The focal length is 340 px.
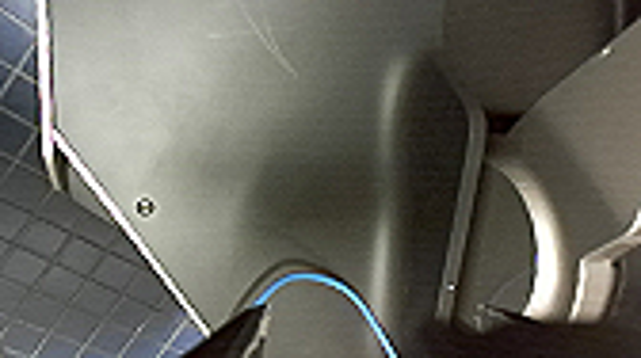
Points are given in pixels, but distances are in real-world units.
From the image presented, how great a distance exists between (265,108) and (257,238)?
7.7cm

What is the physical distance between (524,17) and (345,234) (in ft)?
0.721

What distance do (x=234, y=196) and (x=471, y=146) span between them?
0.134 m

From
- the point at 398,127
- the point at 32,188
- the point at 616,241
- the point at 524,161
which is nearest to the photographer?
the point at 616,241

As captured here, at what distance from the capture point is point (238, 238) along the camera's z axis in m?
0.203

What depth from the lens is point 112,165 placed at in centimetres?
18.2

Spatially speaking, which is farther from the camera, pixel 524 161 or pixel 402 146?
pixel 402 146

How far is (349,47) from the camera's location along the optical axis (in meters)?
0.204

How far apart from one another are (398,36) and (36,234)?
1.715 ft

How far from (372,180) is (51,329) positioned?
1.810ft

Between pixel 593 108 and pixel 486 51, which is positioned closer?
pixel 593 108

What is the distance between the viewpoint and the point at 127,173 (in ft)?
0.603

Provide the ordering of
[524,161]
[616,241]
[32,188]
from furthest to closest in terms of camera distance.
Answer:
1. [32,188]
2. [524,161]
3. [616,241]

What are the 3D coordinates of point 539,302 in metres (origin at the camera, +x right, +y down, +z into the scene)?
(0.105, 0.054, 0.159)

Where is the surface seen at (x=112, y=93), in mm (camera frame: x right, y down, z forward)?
(-106, -50, 178)

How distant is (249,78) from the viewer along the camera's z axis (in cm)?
19.4

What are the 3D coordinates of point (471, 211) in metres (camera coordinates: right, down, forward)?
(0.091, 0.013, 0.199)

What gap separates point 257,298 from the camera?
20.9 cm

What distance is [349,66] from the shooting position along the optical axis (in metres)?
0.205

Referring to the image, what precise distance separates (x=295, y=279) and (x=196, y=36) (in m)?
0.153

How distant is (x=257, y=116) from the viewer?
0.649 ft

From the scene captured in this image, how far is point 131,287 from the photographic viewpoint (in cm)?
51.2

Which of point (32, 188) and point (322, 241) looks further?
point (32, 188)
